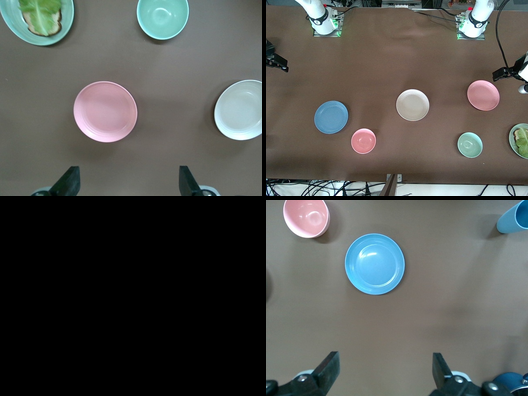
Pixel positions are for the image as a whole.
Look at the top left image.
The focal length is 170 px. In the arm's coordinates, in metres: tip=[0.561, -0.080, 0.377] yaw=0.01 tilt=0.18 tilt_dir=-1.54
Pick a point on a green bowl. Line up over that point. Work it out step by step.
Green bowl: at (162, 17)
Spot straight below the gripper: (136, 93)
Error right in the picture ~ 0.079 m
Error up in the picture ~ 0.216 m
Picture right, in the arm's axes = (cos(yaw), sin(yaw)) = (cos(0.01), sin(0.01)) = (1.000, 0.010)
Picture up, in the arm's axes = (-sin(yaw), cos(yaw)) = (-0.010, 1.000)
Move = error right * picture right + error up * picture up = 0.079 * (1.000, 0.010) + 0.216 * (-0.010, 1.000) = (0.077, 0.217) m
Goal = tip + move = (0.561, -0.080) + (0.077, 0.217) = (0.638, 0.137) m
Distance to move = sqrt(0.077**2 + 0.217**2) = 0.230 m
Lined up before the move (within 0.02 m)? 0.230 >= 0.02, so no
